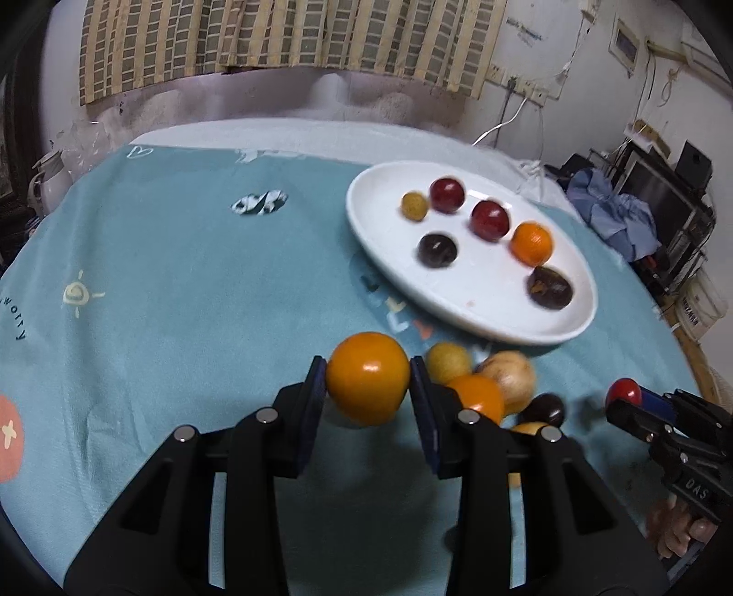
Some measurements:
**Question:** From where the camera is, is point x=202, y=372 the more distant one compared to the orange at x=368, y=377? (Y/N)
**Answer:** Y.

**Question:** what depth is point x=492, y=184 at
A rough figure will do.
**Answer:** Approximately 316mm.

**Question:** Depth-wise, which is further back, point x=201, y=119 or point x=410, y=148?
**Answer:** Point x=201, y=119.

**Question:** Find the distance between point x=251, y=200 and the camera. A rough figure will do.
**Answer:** Approximately 241mm.

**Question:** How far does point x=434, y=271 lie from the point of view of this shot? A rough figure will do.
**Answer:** Approximately 217mm.

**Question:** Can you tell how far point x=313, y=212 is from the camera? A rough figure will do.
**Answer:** Approximately 242mm.

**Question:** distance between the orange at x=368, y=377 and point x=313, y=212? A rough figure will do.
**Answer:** Approximately 182mm.

